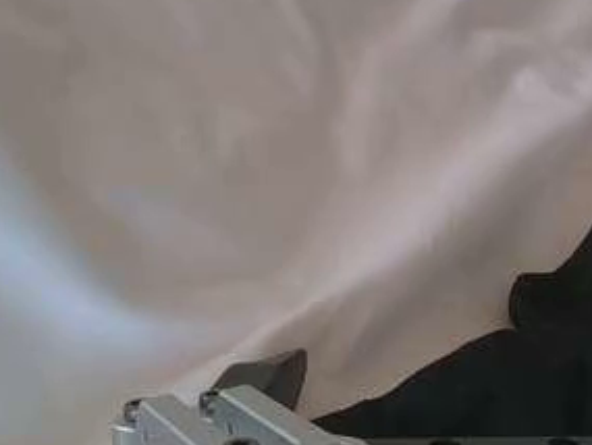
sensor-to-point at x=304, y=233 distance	11.0 in
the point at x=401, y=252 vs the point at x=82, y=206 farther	the point at x=401, y=252
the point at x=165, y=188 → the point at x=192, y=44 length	3.1 in
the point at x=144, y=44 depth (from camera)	11.5 in
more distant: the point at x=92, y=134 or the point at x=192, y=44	the point at x=192, y=44
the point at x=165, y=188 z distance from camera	10.0 in
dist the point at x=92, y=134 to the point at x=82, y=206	1.1 in
